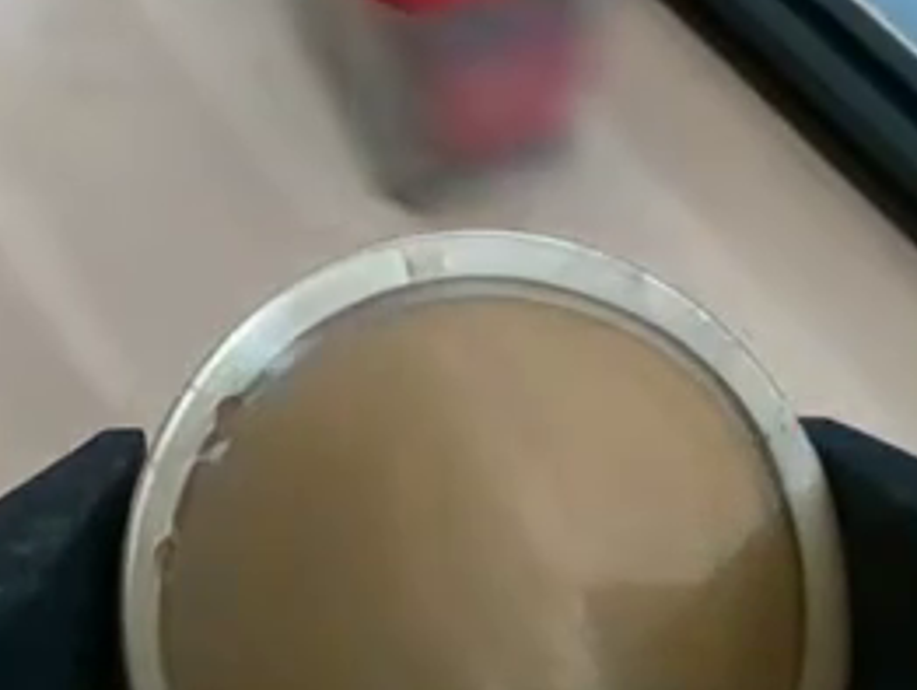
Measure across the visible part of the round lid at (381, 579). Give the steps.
Actual span ≈ 5.7 cm
Endpoints: (127, 579), (838, 579)
Span in the image = 838 − 127 = 711 px
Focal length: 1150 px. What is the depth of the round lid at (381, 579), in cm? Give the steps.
Depth = focal length × actual span ÷ span in the image = 1150 × 5.7 ÷ 711 = 9.2 cm
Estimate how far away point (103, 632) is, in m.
0.09
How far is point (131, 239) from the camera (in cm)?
26.1
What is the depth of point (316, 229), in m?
0.26
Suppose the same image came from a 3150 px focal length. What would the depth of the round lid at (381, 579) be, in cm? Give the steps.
Depth = focal length × actual span ÷ span in the image = 3150 × 5.7 ÷ 711 = 25.3 cm
